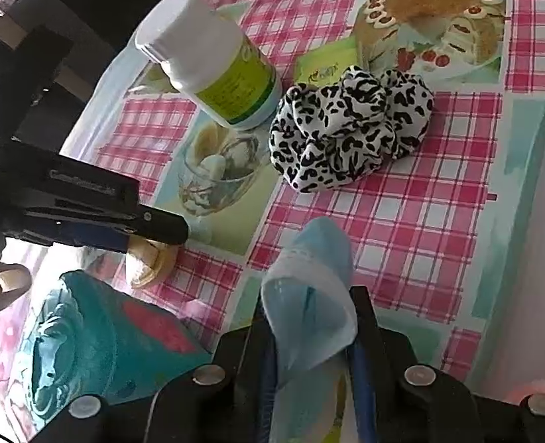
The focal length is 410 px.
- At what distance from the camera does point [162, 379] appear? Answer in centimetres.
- 17.0 cm.
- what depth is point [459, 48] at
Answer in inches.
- 8.1 in.
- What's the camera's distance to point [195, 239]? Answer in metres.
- 0.268 m.
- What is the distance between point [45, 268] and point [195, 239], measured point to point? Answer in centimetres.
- 21.3 cm.
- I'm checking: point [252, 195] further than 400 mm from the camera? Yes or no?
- No.
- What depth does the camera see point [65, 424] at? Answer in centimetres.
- 6.2 cm.
